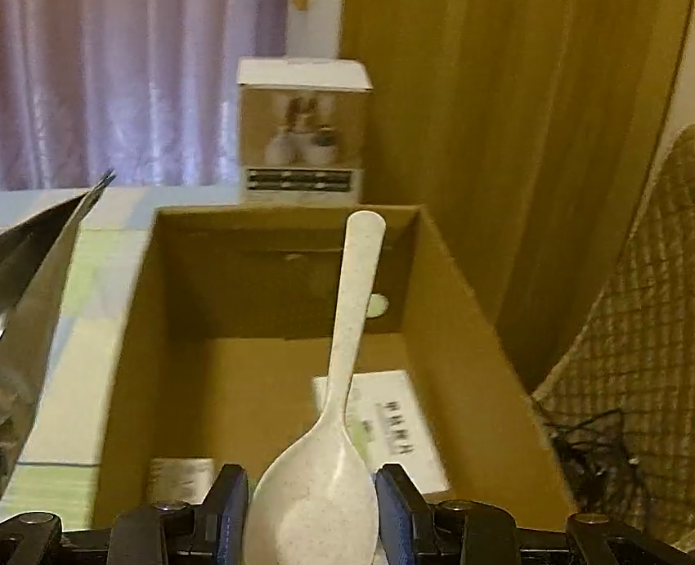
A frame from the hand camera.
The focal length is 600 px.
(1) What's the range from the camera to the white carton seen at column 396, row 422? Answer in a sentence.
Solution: It's roughly 425 mm from the lens.
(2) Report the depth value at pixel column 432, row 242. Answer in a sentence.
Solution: Its depth is about 451 mm.
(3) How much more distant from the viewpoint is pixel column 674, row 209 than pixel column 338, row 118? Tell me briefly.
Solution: 128 mm more distance.
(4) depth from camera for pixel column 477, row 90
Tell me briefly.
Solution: About 761 mm from the camera.
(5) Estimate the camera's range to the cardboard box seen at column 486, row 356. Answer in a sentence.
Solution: I'd say 350 mm.
